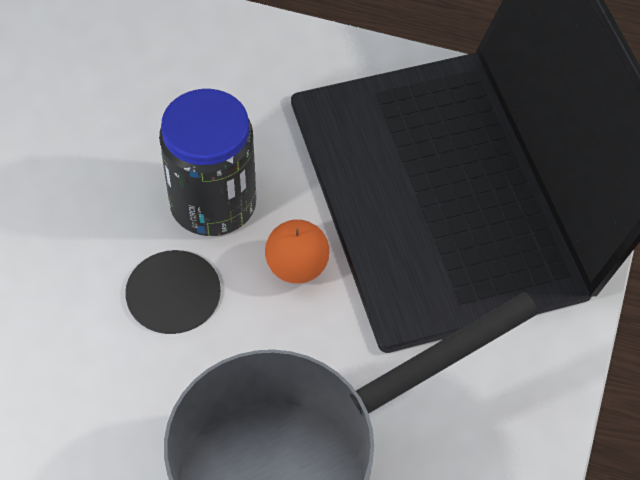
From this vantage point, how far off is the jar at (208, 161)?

1.16 m

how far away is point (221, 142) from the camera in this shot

1.16 m

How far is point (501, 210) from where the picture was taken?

1.27 m

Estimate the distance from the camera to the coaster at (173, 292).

1.23 m

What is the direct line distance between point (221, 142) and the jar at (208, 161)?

0.02 m

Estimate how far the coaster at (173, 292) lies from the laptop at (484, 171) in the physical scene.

0.33 m

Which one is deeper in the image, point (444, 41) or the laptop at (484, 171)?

point (444, 41)

